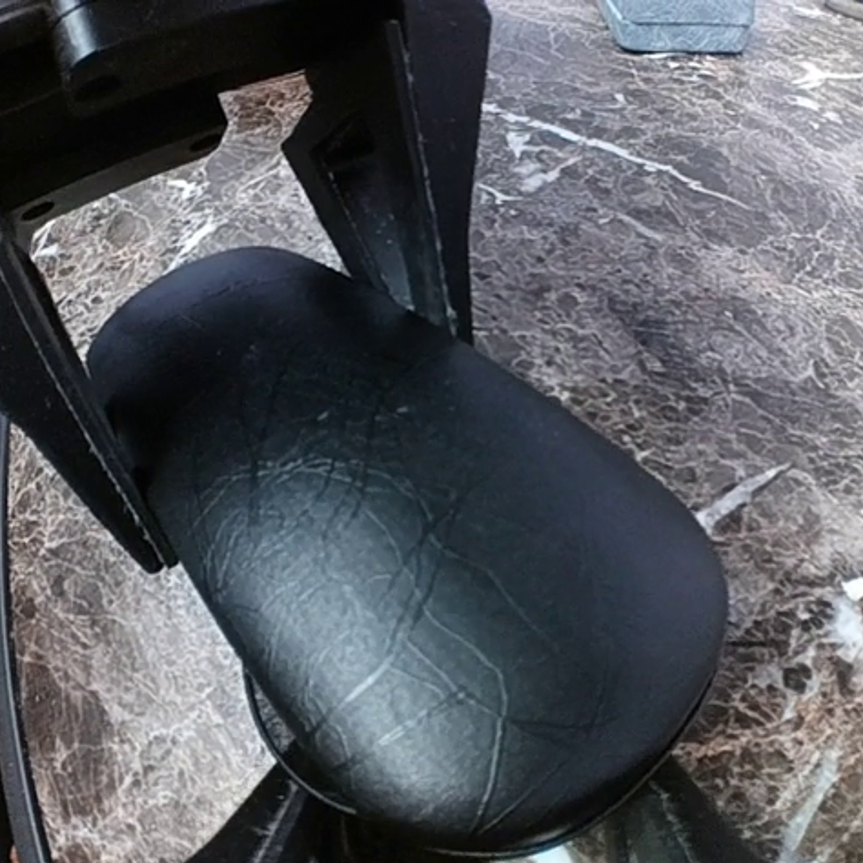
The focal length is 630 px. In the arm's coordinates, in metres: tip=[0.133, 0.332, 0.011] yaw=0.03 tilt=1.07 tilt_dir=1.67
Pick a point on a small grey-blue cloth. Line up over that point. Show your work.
Small grey-blue cloth: at (647, 26)
Where the gripper would land: (473, 755)
Offset right in the picture ≈ 0.085 m
Offset up in the picture ≈ 0.284 m
Picture right, in the arm's axes = (cos(yaw), sin(yaw)) = (cos(0.03), sin(0.03)) = (1.000, 0.030)
Picture up, in the arm's axes = (-sin(yaw), cos(yaw)) = (-0.030, 1.000)
Move = offset right × picture right + offset up × picture up = 0.085 × (1.000, 0.030) + 0.284 × (-0.030, 1.000) = (0.076, 0.287) m
New position = tip + move = (0.133, 0.332) + (0.076, 0.287) = (0.209, 0.619) m
Length of the move = √(0.076² + 0.287²) = 0.297 m
Lined up already (within 0.02 m)? 0.297 ≥ 0.02, so no
